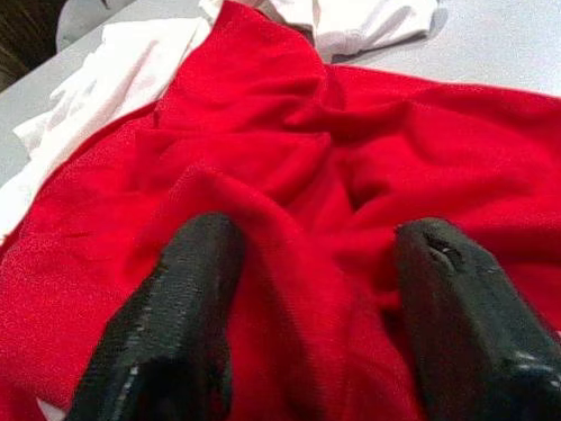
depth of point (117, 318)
6.6 centimeters
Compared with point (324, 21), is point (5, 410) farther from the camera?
nope
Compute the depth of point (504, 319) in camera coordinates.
6.4 centimeters
